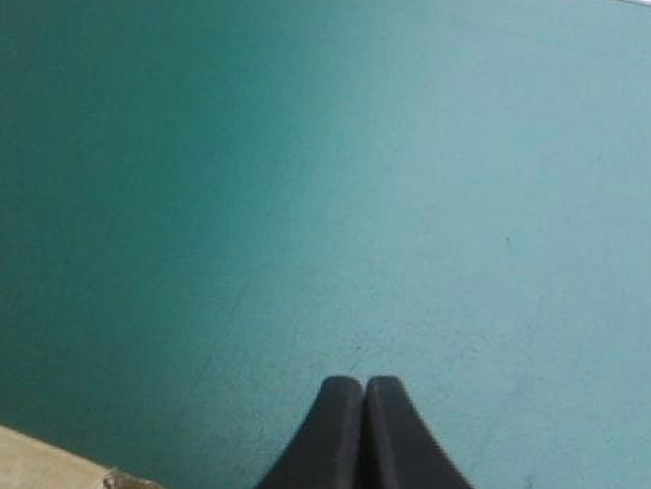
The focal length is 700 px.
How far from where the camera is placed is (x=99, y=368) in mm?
418

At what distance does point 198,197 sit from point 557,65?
0.860 feet

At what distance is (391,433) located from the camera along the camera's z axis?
9.7 centimetres

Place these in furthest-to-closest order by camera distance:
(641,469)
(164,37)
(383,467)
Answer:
(164,37) > (641,469) > (383,467)

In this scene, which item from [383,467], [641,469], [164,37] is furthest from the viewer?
[164,37]

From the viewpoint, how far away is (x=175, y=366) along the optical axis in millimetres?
416

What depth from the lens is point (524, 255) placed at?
1.410ft

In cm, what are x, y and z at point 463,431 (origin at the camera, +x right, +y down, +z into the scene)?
(7.8, 10.6, 39.2)

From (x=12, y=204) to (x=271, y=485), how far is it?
16.92 inches

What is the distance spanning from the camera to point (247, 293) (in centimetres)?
43.1

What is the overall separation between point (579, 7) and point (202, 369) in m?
0.363

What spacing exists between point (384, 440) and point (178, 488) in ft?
1.068

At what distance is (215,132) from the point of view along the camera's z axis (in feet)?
1.562

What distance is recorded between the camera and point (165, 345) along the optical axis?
42.1 centimetres

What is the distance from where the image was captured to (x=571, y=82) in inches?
18.71

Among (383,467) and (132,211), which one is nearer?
(383,467)

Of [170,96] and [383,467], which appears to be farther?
[170,96]

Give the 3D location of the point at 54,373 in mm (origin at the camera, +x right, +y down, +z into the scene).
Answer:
(-158, 76, 418)

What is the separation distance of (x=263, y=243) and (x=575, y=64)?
0.250m

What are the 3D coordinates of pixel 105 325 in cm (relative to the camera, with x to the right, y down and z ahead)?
(-13.2, 4.9, 42.8)

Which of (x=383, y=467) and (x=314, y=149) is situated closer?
(x=383, y=467)

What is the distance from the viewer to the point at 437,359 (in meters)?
0.408

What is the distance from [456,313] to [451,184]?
8.7 cm
